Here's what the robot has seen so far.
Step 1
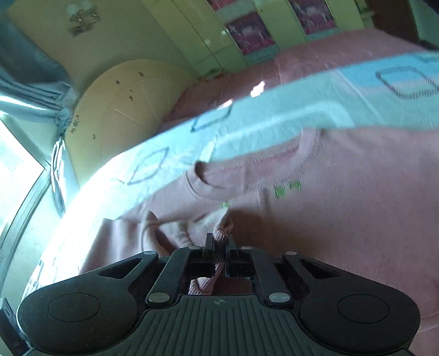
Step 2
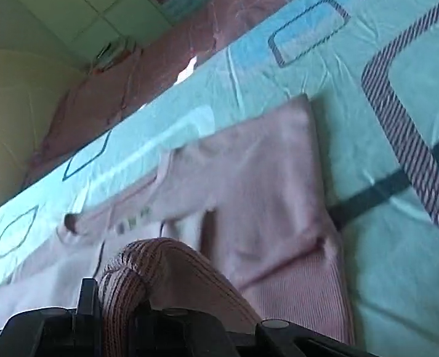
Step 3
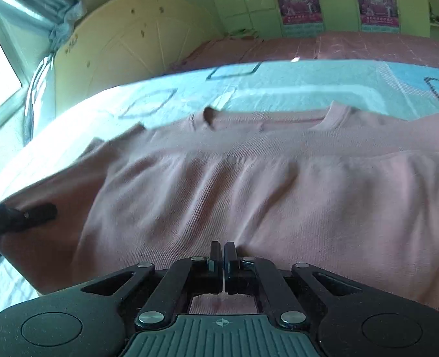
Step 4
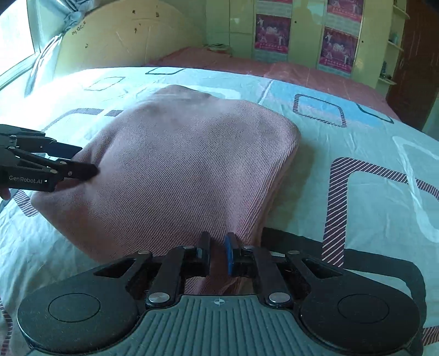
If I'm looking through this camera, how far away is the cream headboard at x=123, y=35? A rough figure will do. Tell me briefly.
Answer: It's roughly 0.99m from the lens.
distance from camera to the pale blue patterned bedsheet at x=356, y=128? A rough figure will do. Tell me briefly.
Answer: Approximately 0.30m.
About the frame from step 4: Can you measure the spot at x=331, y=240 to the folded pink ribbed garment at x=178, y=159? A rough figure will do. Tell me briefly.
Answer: The distance is about 0.17m.
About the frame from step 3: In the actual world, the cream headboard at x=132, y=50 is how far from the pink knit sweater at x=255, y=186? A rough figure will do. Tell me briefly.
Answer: Estimated: 1.30m.
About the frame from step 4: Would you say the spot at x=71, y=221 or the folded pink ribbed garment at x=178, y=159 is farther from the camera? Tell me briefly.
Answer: The folded pink ribbed garment at x=178, y=159 is further.
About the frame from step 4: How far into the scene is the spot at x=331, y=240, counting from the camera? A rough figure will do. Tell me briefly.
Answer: Somewhere near 0.17m.
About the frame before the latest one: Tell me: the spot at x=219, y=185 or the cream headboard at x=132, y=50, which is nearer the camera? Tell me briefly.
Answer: Going with the spot at x=219, y=185.
